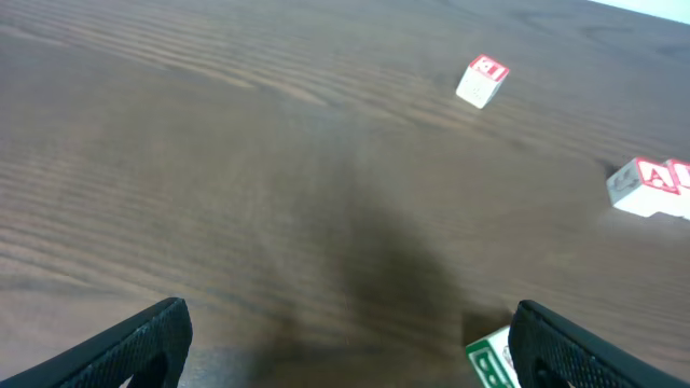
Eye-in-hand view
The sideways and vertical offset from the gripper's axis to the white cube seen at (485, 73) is 12.0cm to the right and 3.3cm up.
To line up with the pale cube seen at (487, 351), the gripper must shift right.
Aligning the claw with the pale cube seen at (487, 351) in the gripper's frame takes 7.1cm to the right and 7.6cm down.
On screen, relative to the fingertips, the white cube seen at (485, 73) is higher.
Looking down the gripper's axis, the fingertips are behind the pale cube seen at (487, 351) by 5.2cm.
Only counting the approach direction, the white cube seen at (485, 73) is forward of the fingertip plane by 24.9cm.
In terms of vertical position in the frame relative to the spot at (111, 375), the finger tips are further up.
